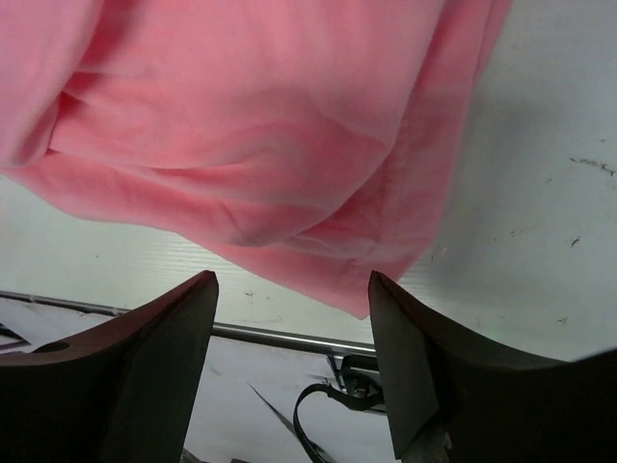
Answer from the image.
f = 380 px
- Compute the depth difference, the spot at pixel x=212, y=179 minus the spot at pixel x=55, y=443. Use a full sentence.
- The spot at pixel x=212, y=179 sits deeper in the scene than the spot at pixel x=55, y=443, by 9.4 centimeters.
- How far from the camera would you say the spot at pixel x=416, y=360 is? Use a full sentence.
- From where the picture was taken, the spot at pixel x=416, y=360 is about 8.4 centimeters away.
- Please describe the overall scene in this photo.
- A piece of pink fabric lies loosely folded on a pale, scuffed surface that ends in a dark edge. Two dark gripper fingers extend into view from the lower corners. Below the edge, there is a whitish area with a black strap or cable and other dark items.
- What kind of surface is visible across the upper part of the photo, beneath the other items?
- It is a pale, flat surface, resembling a tabletop, with a few small dark marks and scuffs.
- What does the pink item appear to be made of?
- It appears to be made of soft, flexible cloth.
- Would you say the table @ x=540, y=222 sits under 18 centimeters away from the camera? Yes or no?
- Yes.
